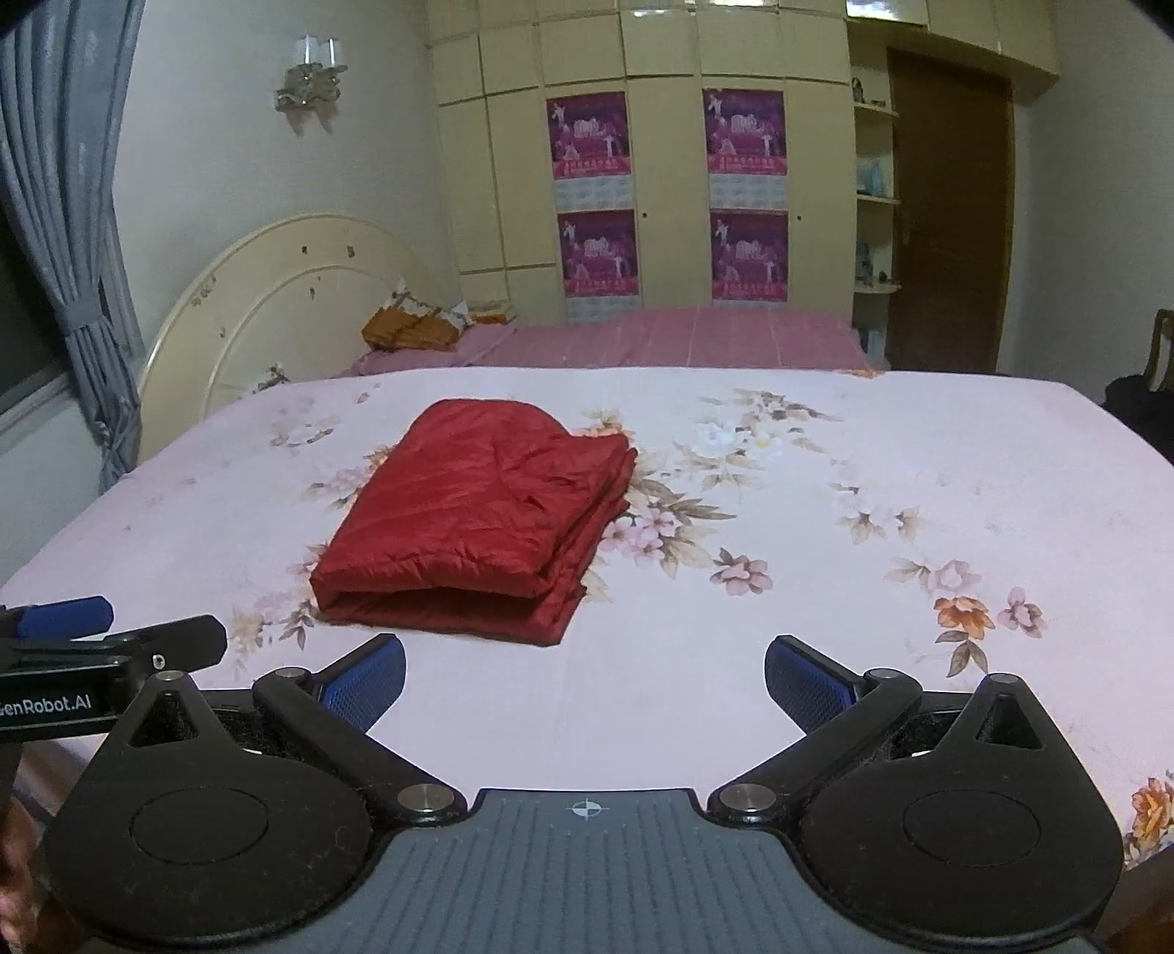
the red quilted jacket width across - 9.2 in
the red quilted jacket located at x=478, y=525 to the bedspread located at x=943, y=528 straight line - 17.9 in
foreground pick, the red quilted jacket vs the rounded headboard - the red quilted jacket
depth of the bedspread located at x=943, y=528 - 18.9 in
